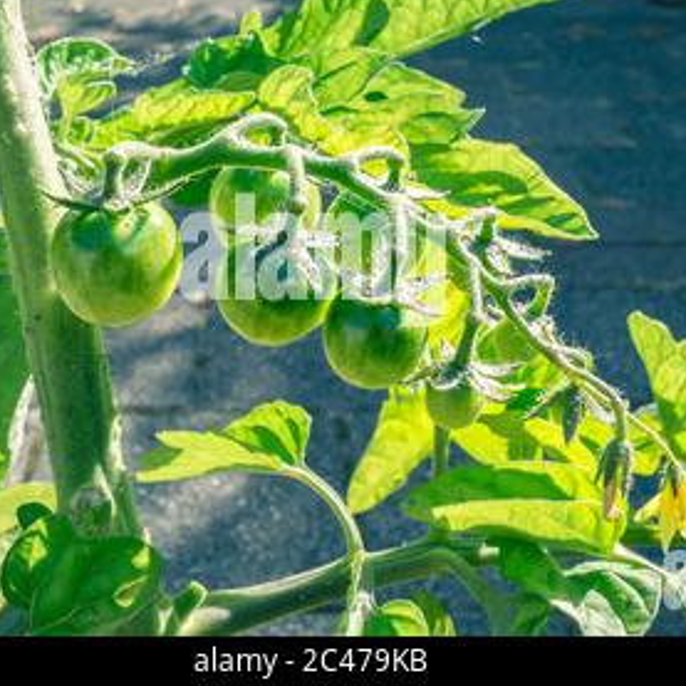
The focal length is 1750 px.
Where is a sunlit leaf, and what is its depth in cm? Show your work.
Pixel: (518, 506)
Edge pixels: (412, 494), (622, 518)
Size in the image = sqrt((622 - 412)^2 + (518 - 494)^2) = 211 px
Real size: about 4.3 cm
Depth = focal length * real size / size in the image = 1750 * 4.3 / 211 = 35.7 cm
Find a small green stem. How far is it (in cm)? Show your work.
Pixel: (323, 588)
Edge pixels: (182, 627), (496, 551)
Size in the image = sqrt((496 - 182)^2 + (627 - 551)^2) = 323 px
Real size: about 7.3 cm
Depth = focal length * real size / size in the image = 1750 * 7.3 / 323 = 39.6 cm
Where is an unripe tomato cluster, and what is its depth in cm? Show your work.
Pixel: (256, 313)
Edge pixels: (63, 219), (479, 397)
Size in the image = sqrt((479 - 63)^2 + (397 - 219)^2) = 452 px
Real size: about 8.4 cm
Depth = focal length * real size / size in the image = 1750 * 8.4 / 452 = 32.5 cm
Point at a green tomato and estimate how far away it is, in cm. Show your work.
Pixel: (117, 263)
Edge pixels: (55, 278), (179, 248)
Size in the image = sqrt((179 - 55)^2 + (278 - 248)^2) = 128 px
Real size: about 2.3 cm
Depth = focal length * real size / size in the image = 1750 * 2.3 / 128 = 31.4 cm
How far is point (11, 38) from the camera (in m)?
0.330
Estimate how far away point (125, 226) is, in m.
0.312
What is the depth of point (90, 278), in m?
0.310
